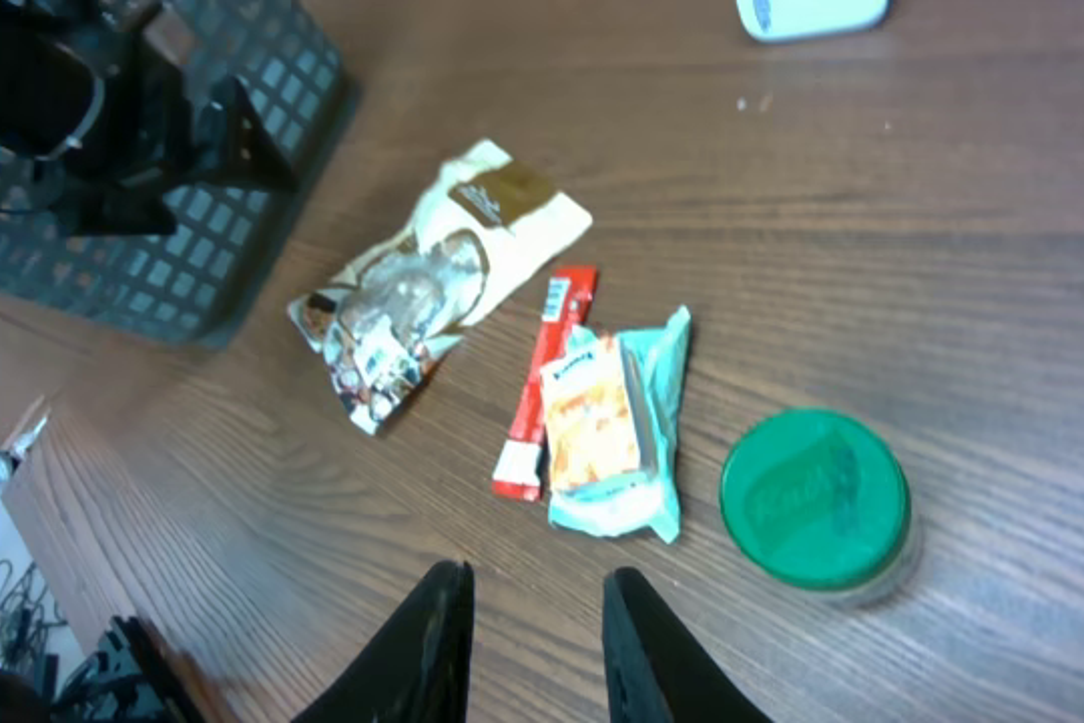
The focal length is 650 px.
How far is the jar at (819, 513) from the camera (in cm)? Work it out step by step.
Actual span ≈ 6.1 cm
Endpoints: (764, 569), (886, 447)
Span in the image = √((886 − 764)² + (569 − 447)²) = 173 px
Depth = focal length × actual span / span in the image = 650 × 6.1 / 173 = 22.9 cm
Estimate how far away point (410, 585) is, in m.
0.420
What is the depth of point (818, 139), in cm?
38.9
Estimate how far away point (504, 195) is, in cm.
49.7
